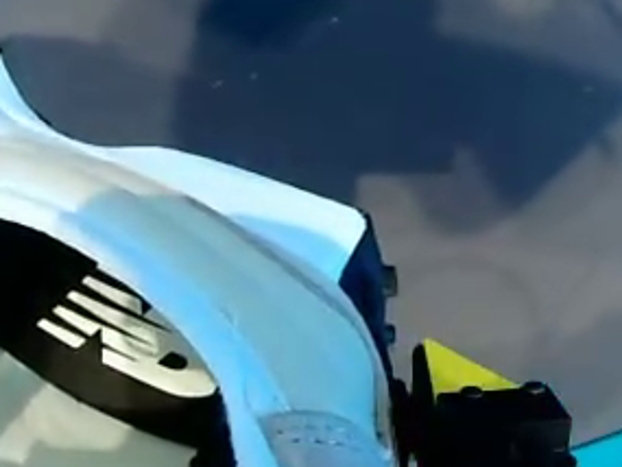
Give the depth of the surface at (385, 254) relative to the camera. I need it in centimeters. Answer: roughly 27.6 cm
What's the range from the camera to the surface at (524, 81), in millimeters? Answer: roughly 239 mm
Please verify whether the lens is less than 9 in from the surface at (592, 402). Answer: no
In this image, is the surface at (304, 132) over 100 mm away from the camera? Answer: yes
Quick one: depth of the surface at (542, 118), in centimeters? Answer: roughly 24.6 cm
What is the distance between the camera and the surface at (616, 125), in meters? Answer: roughly 0.245 m
